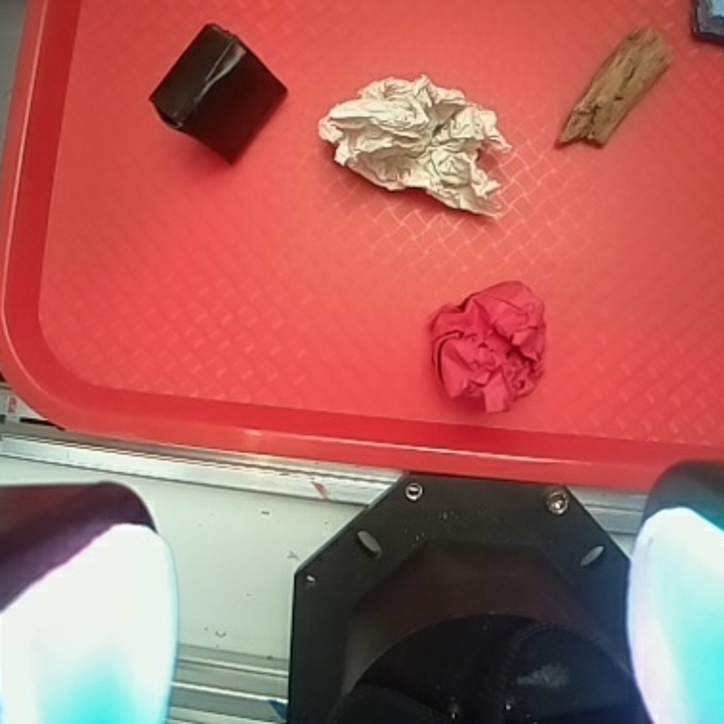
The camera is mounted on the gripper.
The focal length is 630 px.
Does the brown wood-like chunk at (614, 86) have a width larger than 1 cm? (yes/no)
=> yes
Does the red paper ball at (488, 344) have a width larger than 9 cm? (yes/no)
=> no
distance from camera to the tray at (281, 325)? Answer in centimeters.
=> 28.5 cm
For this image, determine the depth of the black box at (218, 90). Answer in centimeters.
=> 24.5 cm
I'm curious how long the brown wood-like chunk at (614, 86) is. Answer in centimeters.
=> 6.3 cm
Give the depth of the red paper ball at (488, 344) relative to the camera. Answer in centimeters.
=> 26.3 cm
